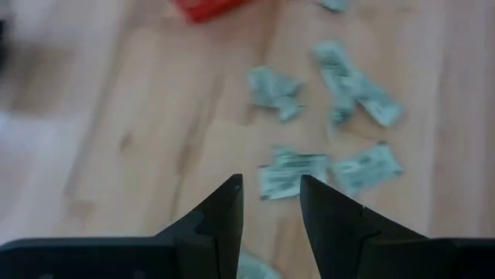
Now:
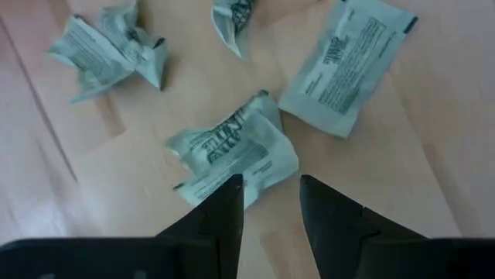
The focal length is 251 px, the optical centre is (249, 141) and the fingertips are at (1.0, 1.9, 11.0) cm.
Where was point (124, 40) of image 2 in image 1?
[285, 94]
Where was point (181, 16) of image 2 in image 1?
[315, 102]
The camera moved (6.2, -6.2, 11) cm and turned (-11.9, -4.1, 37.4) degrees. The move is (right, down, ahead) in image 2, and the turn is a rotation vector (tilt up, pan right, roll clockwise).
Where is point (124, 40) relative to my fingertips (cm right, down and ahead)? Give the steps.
Match in image 1: (285, 94)
Lens distortion: small
Corrected for the turn = (285, 94) rotated by (11.9, 4.1, -37.4) degrees = (249, 21)
Shift in x = 249 − 124 = 125 px
Pixels from centre = 249 − 249 = 0 px
Depth = (focal length × move right − pixels from centre × move ahead) ÷ shift = (251 × 6.2 − 0 × 11) ÷ 125 = (1556.2 − 0) ÷ 125 = 1556.2 ÷ 125 = 12.4 cm
Right of the camera = (x − centre x) × depth ÷ focal length = (124 − 249) × 12.4 ÷ 251 = -6.2 cm
Down from the camera = (y − centre y) × depth ÷ focal length = (40 − 141) × 12.4 ÷ 251 = -5.0 cm
Offset = (right, down, depth) − fingertips = (-6.2, -5.0, 12.4) − (1.0, 1.9, 11.0) = (-7.2, -6.9, 1.4) cm
Is that point where the fingertips would close? no
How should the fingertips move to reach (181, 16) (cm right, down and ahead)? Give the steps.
Match in image 1: (315, 102)
Lens distortion: small
Corrected for the turn = (315, 102) rotated by (11.9, 4.1, -37.4) degrees = (280, 6)
Shift in x = 280 − 181 = 99 px
Pixels from centre = 280 − 249 = 31 px
Depth = (focal length × move right − pixels from centre × move ahead) ÷ shift = (251 × 6.2 − 31 × 11) ÷ 99 = (1556.2 − 341) ÷ 99 = 1215.2 ÷ 99 = 12.3 cm
Right of the camera = (x − centre x) × depth ÷ focal length = (181 − 249) × 12.3 ÷ 251 = -3.3 cm
Down from the camera = (y − centre y) × depth ÷ focal length = (16 − 141) × 12.3 ÷ 251 = -6.1 cm
Offset = (right, down, depth) − fingertips = (-3.3, -6.1, 12.3) − (1.0, 1.9, 11.0) = (-4.3, -8.0, 1.3) cm
Is that point where the fingertips would close? no
